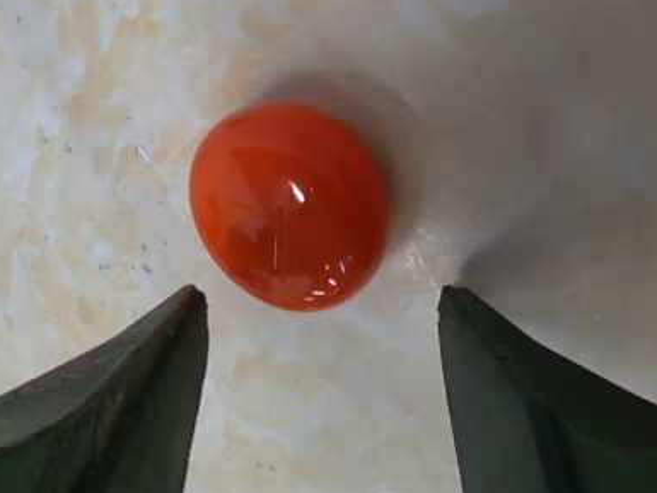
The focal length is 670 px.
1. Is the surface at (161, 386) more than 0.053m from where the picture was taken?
yes
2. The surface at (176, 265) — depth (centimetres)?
20.0
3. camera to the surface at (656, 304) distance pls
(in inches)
5.1
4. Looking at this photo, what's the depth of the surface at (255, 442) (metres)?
0.218
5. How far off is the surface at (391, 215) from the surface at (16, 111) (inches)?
5.1
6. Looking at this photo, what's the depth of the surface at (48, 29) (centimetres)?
18.3
